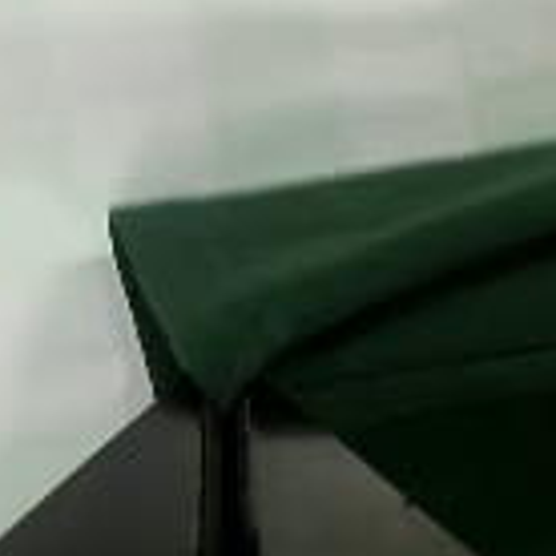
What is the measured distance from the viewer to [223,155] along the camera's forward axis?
0.260 m

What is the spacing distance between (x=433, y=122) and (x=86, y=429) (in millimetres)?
129

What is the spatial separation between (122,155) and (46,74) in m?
0.029

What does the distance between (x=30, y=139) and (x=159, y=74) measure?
0.039 metres

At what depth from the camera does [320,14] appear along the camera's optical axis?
273 mm

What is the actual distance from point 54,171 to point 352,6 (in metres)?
0.098

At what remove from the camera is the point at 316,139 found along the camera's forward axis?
268mm

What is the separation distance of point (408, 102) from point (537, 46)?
1.84 inches

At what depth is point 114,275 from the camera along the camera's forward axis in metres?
0.249

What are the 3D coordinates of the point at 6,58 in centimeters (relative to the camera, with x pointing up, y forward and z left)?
(5.7, 24.7, 7.0)

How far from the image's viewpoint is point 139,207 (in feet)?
0.821

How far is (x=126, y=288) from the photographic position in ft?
0.804

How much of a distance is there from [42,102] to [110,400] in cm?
7.9

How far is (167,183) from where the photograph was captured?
0.836 ft

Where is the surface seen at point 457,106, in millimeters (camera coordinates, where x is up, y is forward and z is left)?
(50, 281, -52)

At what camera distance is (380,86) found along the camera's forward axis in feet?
0.902

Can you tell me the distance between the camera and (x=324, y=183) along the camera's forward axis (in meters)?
0.266

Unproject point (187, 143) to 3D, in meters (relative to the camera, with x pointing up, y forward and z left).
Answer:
(0.036, 0.257, 0.024)
